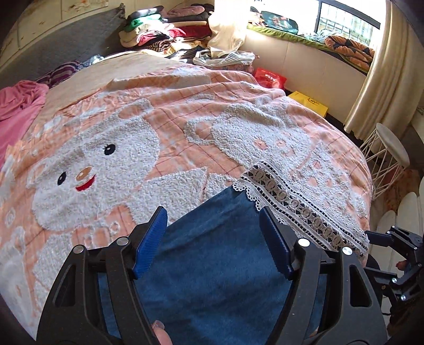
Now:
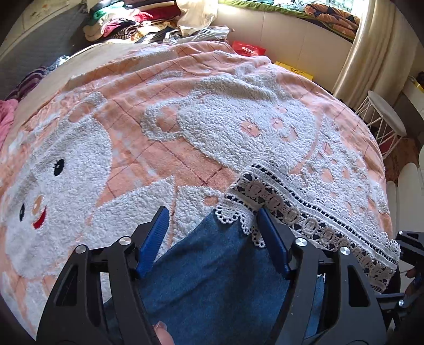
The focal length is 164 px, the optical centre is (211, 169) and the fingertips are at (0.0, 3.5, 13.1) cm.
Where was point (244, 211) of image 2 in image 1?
[250, 186]
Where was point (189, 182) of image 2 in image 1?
[216, 171]
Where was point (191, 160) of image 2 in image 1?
[219, 158]
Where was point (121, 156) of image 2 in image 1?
[167, 150]
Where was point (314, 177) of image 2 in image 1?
[302, 181]
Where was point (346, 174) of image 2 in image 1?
[329, 183]
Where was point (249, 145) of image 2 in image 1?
[258, 154]
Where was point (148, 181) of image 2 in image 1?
[188, 168]
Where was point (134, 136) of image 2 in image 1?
[177, 138]
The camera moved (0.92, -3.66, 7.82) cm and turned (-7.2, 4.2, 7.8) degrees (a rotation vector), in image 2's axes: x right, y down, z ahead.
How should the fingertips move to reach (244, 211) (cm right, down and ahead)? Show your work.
Match in image 1: (250, 186)
Lens distortion: small
With the camera's turn undone = (250, 186) rotated by (7.2, -4.2, -7.8) degrees = (238, 161)
Parallax in y = 161 - 211 = -50 px
Pixels from centre = 161 - 169 = -8 px
Depth = (focal length · move down - pixels from centre · move ahead) / parallax = (164 · (-3.66) - (-8) · 7.82) / (-50) = (-600.24 - (-62.56)) / (-50) = -537.68 / (-50) = 10.8 cm
Right of the camera ≈ 2.3 cm
Down from the camera ≈ 2.8 cm
Offset = (right, down, depth) - fingertips = (2.3, 2.8, 10.8) - (0.0, 3.5, 13.1) = (2.3, -0.7, -2.3) cm
Is that point where the fingertips would close? maybe
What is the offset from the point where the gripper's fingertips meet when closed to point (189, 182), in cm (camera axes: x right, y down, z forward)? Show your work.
Match in image 1: (216, 171)
Lens distortion: small
With the camera's turn undone = (216, 171) rotated by (7.2, -4.2, -7.8) degrees = (203, 150)
Parallax in y = 150 - 182 = -32 px
Pixels from centre = 150 - 169 = -19 px
Depth = (focal length · move down - pixels from centre · move ahead) / parallax = (164 · (-3.66) - (-19) · 7.82) / (-32) = (-600.24 - (-148.58)) / (-32) = -451.66 / (-32) = 14.1 cm
Right of the camera = (x - centre x) · depth / focal length = (189 - 211) · 14.1 / 164 = -1.9 cm
Down from the camera = (y - centre y) · depth / focal length = (182 - 169) · 14.1 / 164 = 1.1 cm
Offset = (right, down, depth) - fingertips = (-1.9, 1.1, 14.1) - (0.0, 3.5, 13.1) = (-1.9, -2.4, 1.0) cm
Is that point where the fingertips would close? no
